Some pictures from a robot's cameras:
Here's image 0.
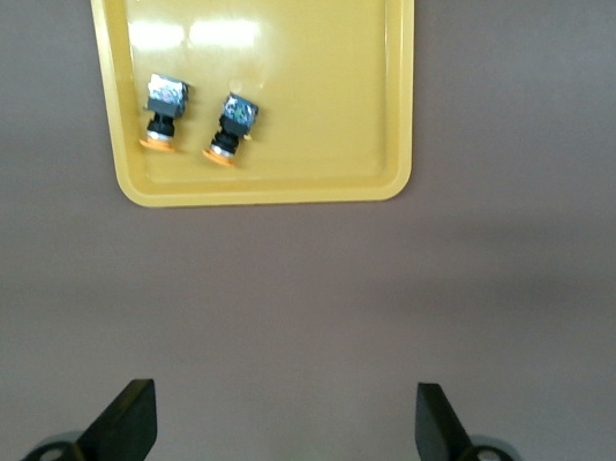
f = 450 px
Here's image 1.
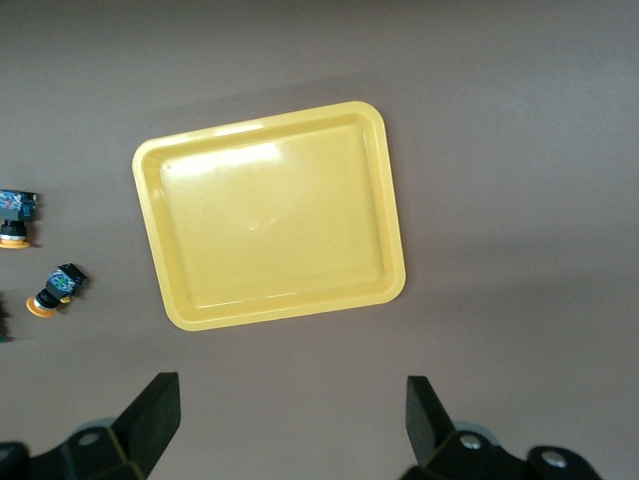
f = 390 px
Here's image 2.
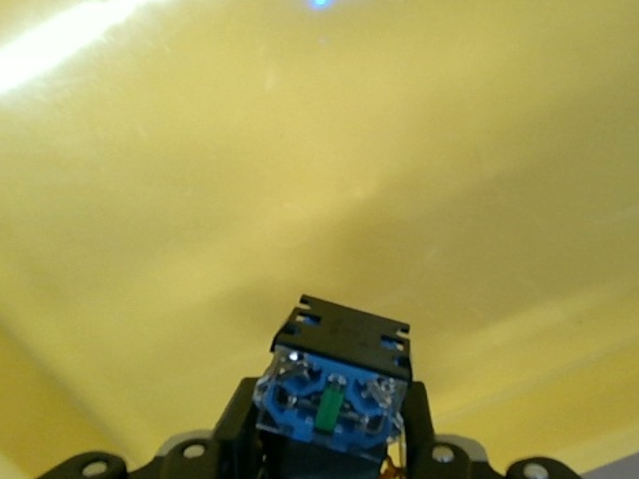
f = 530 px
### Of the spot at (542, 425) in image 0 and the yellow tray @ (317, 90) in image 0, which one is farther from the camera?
the spot at (542, 425) in image 0

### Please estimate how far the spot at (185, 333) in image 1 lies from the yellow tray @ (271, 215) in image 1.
8.6 inches

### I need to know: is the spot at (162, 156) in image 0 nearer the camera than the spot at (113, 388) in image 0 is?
yes

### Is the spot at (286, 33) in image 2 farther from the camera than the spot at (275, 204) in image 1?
no

